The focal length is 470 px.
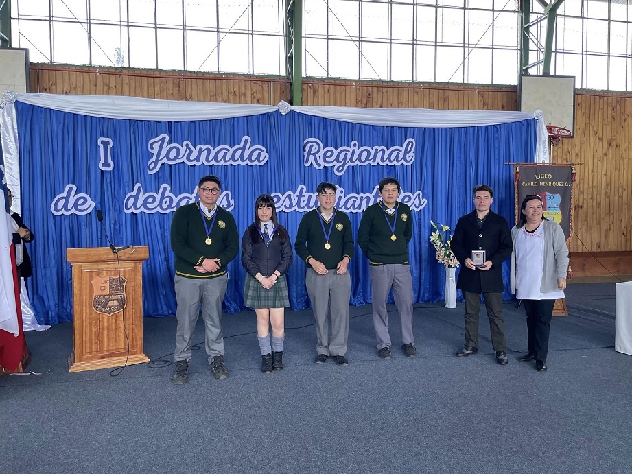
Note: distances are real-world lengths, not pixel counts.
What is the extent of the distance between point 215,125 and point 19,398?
374 cm

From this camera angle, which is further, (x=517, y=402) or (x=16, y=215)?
(x=16, y=215)

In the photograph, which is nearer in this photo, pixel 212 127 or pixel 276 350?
pixel 276 350

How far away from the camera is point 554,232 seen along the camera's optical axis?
3657mm

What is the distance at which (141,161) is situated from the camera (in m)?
5.58

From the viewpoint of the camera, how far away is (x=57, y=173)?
209 inches

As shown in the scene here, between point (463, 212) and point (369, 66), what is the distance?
9.75 feet

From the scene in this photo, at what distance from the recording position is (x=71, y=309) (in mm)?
5367

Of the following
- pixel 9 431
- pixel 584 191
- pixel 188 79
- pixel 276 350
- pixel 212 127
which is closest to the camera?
pixel 9 431

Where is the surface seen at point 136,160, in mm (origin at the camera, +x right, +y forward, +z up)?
(-2119, 5571, 897)

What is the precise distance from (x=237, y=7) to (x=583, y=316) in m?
6.57

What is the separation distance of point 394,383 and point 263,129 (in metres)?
3.73

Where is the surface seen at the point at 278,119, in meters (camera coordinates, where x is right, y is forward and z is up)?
(-0.47, 6.00, 1.49)

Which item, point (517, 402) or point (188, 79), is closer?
point (517, 402)

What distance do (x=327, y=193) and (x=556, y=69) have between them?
22.3 feet

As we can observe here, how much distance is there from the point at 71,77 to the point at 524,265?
6.30m

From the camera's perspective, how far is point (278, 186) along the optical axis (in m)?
6.07

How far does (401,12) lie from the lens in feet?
26.2

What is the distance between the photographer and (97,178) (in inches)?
215

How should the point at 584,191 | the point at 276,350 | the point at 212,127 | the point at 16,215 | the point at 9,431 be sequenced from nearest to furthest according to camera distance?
the point at 9,431
the point at 276,350
the point at 16,215
the point at 212,127
the point at 584,191

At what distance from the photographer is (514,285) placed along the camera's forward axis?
3848 mm

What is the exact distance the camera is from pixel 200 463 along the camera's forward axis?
2.27 meters

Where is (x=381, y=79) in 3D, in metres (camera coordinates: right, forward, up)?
(1.06, 7.66, 2.53)
